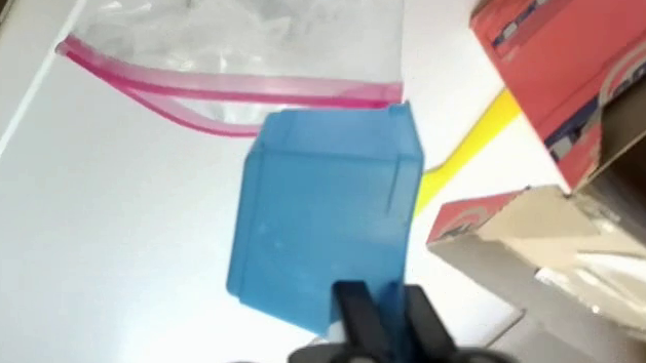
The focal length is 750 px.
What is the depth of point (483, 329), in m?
0.71
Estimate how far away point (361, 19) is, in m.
0.51
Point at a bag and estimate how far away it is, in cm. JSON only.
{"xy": [279, 39], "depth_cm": 49.8}
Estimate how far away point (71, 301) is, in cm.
67.1
